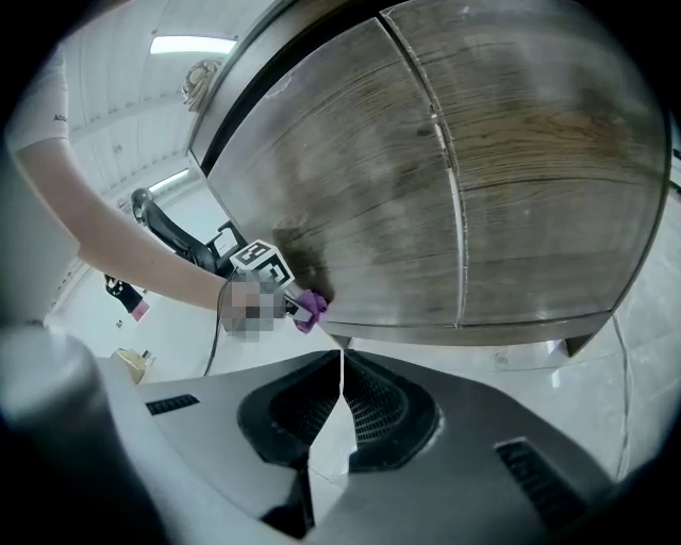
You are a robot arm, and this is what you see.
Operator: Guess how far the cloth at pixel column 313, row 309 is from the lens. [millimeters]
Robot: The z-distance from the camera to the cloth at pixel column 313, row 309 is 353 millimeters.
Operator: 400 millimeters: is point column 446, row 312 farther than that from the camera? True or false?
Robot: False
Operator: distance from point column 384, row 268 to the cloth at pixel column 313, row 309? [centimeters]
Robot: The direct distance between point column 384, row 268 and the cloth at pixel column 313, row 309 works out to 19.1 centimeters.
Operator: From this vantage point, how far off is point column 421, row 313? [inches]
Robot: From the viewpoint of this photo, point column 421, row 313 is 11.0 inches away.
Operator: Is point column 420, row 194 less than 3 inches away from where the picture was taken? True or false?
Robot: False
